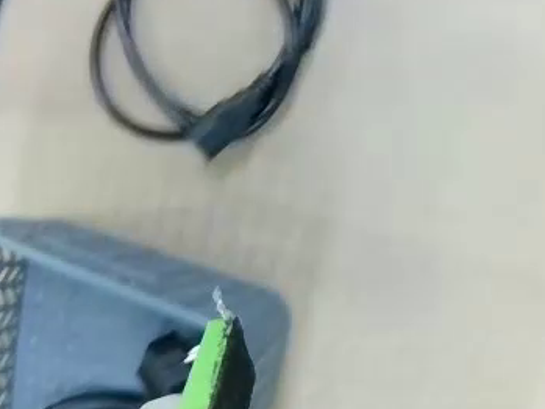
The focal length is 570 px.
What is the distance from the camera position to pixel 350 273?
34.3 cm

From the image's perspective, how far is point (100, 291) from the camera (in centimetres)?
38.6

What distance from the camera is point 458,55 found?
12.71 inches

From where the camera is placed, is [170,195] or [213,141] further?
[170,195]

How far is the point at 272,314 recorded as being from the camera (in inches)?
12.71

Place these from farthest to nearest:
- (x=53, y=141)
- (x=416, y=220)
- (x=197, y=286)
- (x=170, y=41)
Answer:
(x=53, y=141), (x=170, y=41), (x=416, y=220), (x=197, y=286)

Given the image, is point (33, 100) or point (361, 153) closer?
point (361, 153)

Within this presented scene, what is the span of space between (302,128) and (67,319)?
21.9 cm

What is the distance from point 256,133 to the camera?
35.7cm

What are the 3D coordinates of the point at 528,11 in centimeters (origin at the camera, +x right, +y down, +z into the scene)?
(15.6, -11.9, 31.0)

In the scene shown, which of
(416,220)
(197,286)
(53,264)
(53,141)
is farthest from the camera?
(53,141)

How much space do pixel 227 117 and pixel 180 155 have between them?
0.06 metres

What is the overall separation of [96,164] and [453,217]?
0.24 metres

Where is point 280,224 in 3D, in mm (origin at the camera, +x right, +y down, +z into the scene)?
(5, 12, 354)

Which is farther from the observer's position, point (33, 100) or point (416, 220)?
point (33, 100)

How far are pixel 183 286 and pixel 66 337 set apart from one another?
0.15 m

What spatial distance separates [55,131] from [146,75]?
0.09 meters

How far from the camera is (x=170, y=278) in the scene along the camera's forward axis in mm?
308

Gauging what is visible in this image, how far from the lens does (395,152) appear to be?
33.5 cm

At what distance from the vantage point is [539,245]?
0.31 m

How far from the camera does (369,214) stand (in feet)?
1.11

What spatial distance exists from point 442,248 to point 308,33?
0.15 meters

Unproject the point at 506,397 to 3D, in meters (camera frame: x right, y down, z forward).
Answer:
(0.144, 0.122, 0.319)
